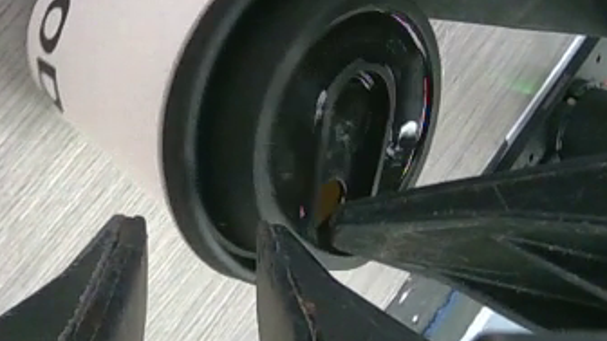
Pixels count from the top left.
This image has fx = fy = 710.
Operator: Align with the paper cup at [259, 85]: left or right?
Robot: right
